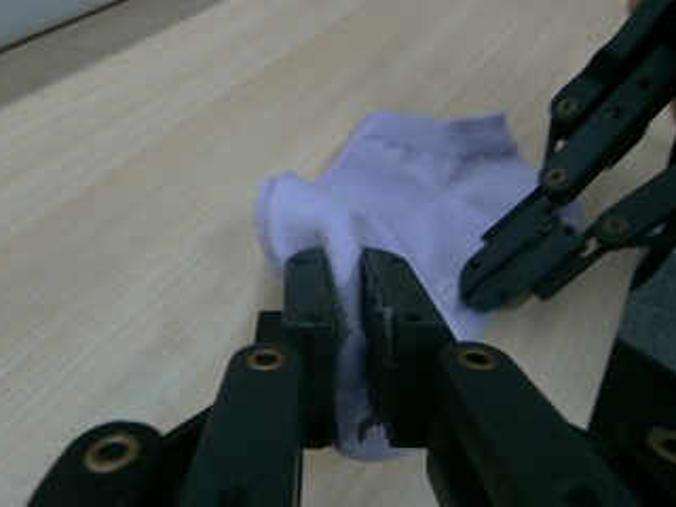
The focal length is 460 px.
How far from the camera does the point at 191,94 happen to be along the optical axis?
0.203 m

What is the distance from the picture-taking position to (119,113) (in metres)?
0.188

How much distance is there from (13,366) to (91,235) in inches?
1.92

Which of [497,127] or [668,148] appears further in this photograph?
[668,148]

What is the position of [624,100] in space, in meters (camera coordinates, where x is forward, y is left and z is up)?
(0.139, -0.083, 0.045)

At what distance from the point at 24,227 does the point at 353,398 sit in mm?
130

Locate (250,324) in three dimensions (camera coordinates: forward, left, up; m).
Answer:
(0.149, 0.029, -0.023)

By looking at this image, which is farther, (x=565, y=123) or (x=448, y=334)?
(x=565, y=123)

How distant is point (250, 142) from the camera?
195 mm

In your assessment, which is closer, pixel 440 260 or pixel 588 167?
pixel 588 167

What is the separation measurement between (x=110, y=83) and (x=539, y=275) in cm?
18.9

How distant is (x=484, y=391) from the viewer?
0.203 ft

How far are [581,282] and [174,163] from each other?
17.2 centimetres

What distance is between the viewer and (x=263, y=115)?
20.6cm

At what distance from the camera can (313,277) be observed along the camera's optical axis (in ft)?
0.306

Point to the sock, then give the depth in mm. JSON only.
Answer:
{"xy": [419, 180], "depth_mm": 197}

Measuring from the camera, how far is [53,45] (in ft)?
0.659

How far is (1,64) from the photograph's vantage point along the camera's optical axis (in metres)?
0.188
